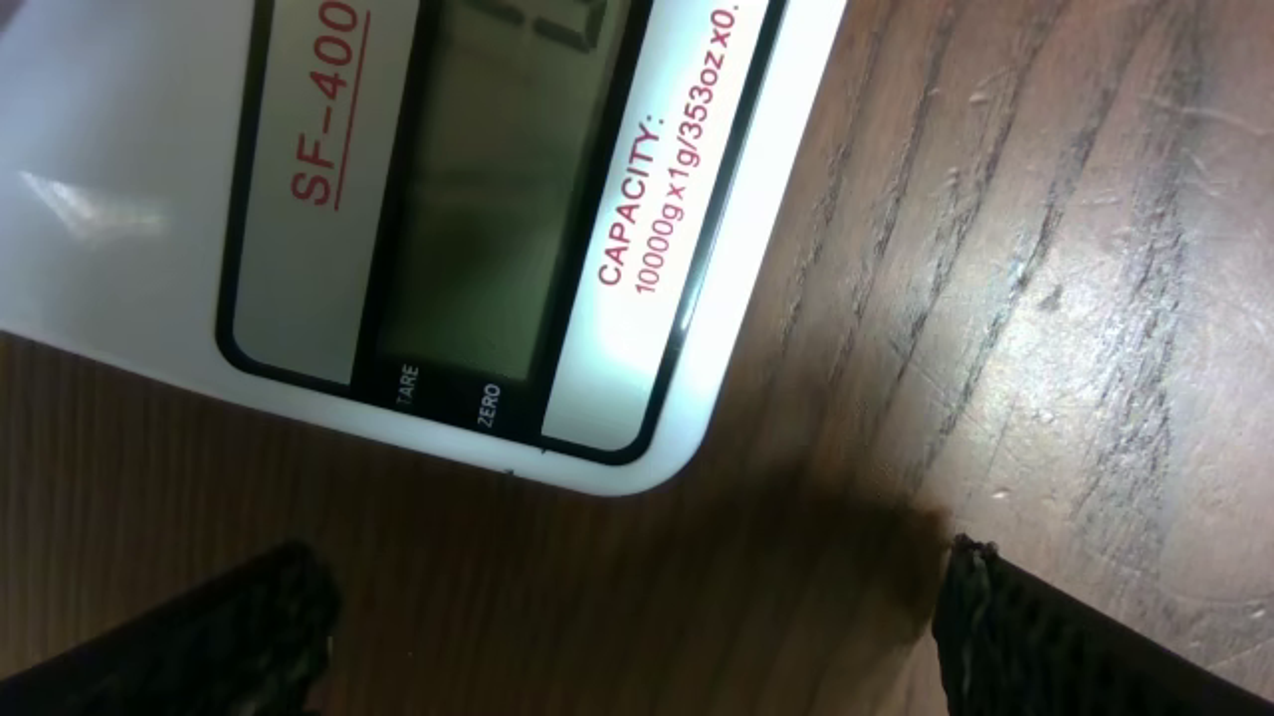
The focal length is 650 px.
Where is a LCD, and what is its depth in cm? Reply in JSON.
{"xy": [524, 56], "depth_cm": 7.3}
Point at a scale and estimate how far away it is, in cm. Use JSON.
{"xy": [387, 215], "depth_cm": 7.7}
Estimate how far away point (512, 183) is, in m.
0.077
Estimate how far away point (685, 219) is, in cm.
7.8
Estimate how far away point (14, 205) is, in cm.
7.7
